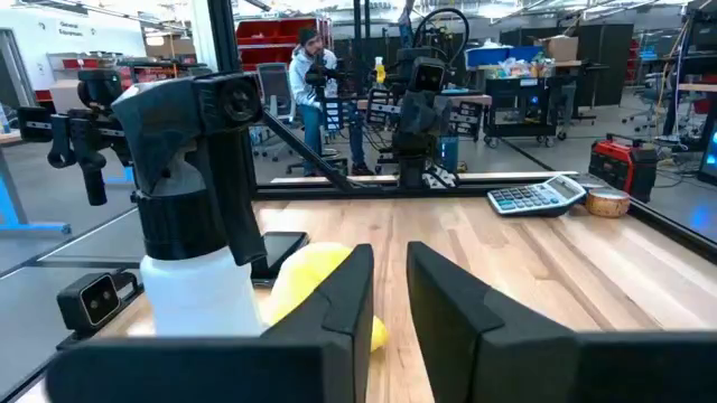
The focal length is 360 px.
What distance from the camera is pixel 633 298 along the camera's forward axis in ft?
1.309

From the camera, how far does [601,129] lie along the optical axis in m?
4.495

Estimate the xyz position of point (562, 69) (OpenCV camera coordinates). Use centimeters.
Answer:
(251.8, -162.5, 441.1)

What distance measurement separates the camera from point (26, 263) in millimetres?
2332

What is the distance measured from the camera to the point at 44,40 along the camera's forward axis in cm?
409.3

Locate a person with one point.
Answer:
(301,85)

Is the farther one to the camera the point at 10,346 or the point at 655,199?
the point at 655,199

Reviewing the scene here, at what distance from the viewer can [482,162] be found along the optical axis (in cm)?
357.2

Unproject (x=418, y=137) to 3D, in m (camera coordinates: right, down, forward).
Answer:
(0.118, -0.127, 0.711)

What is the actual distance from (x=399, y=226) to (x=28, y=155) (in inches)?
249.85

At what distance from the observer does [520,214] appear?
0.635m

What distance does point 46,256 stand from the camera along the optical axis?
240.1cm

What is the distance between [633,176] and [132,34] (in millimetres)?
5695

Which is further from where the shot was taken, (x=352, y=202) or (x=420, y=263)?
(x=352, y=202)

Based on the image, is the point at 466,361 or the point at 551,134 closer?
the point at 466,361

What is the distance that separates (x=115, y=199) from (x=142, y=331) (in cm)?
373.4

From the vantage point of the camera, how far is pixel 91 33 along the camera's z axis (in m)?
4.369

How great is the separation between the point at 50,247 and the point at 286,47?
2.643 metres
